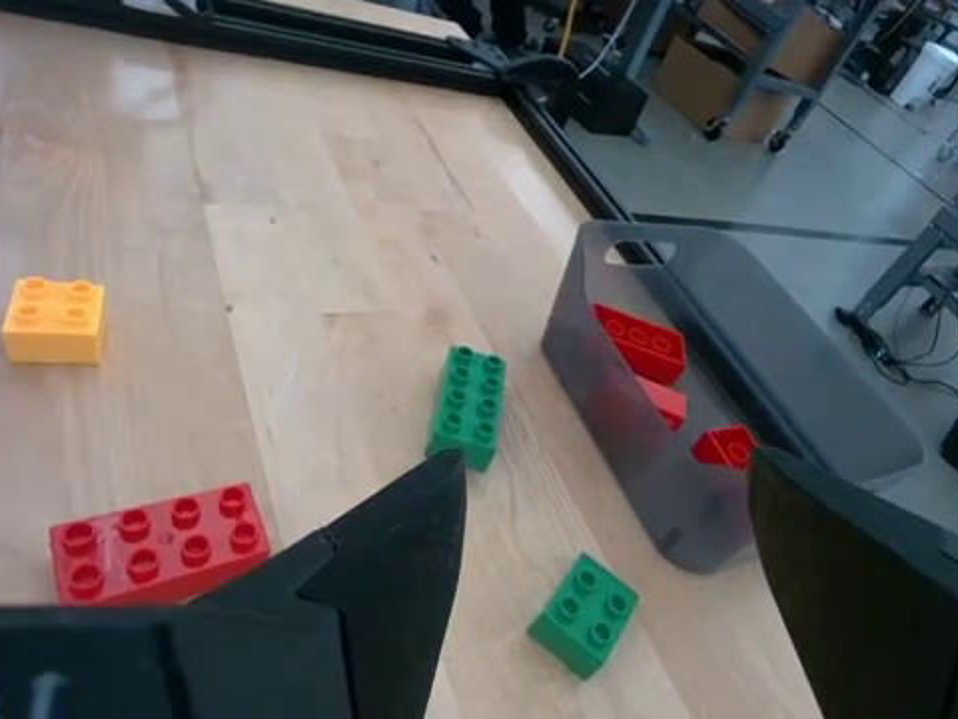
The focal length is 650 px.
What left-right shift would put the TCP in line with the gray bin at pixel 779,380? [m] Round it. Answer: right by 0.14
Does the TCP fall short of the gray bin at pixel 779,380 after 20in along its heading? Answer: nope
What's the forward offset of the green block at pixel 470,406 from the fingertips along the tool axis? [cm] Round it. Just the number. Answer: 20
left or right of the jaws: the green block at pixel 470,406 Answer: left
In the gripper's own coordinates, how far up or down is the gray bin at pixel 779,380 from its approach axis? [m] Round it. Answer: down by 0.10
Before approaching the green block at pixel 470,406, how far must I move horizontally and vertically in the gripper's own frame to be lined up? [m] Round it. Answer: left by 0.05, then down by 0.08
